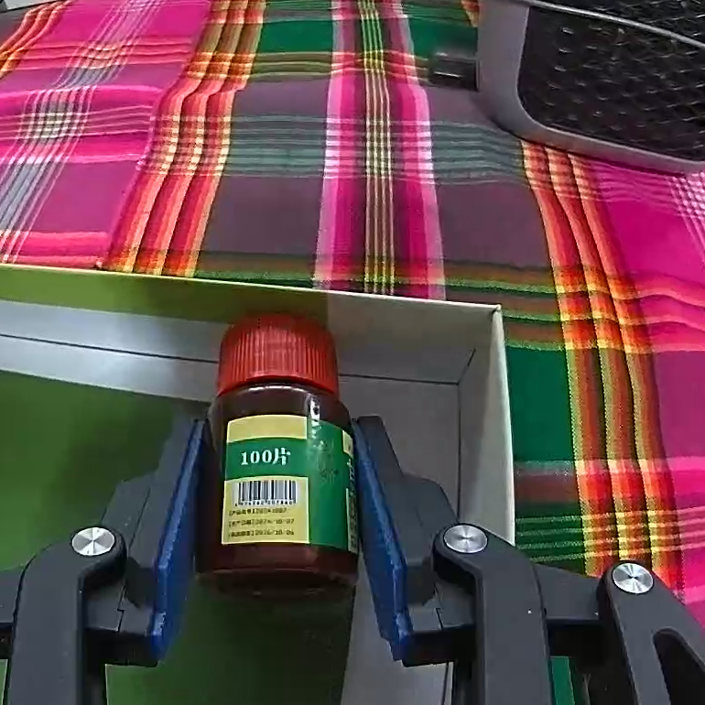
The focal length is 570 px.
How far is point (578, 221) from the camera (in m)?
0.17
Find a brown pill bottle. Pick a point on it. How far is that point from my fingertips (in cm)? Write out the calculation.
Where the fingertips would meet: at (276, 447), depth ~ 12.9 cm
Brown pill bottle: at (277, 485), depth ~ 9.4 cm
Forward = object depth - fingertip depth = 9.4 - 12.9 = -3.5 cm
Right of the fingertips ~ 0.0 cm
Down from the fingertips ~ -0.3 cm
Total distance = sqrt(forward**2 + right**2 + down**2) = sqrt((-3.5)**2 + 0.0**2 + (-0.3)**2) = 3.5 cm
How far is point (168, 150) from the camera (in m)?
0.20
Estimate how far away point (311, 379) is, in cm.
11.2
